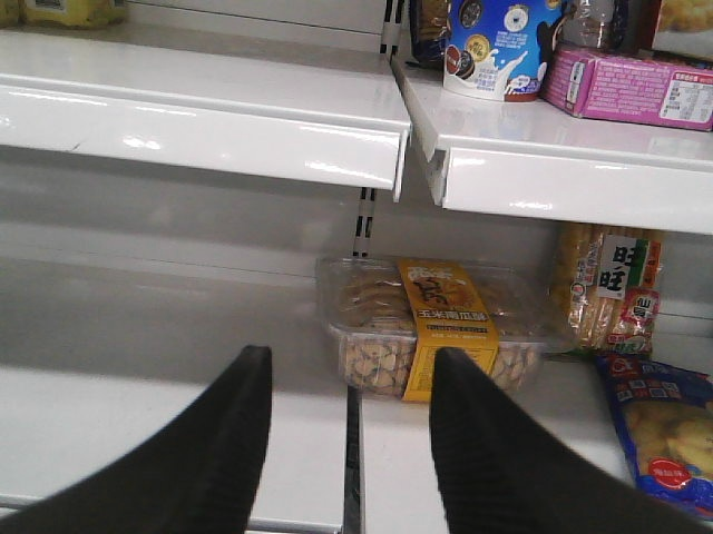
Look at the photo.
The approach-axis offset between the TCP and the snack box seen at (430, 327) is 0.330 meters.
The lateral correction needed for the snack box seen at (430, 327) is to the right.
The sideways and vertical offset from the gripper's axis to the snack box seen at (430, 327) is 0.068 meters to the right and 0.168 meters down.
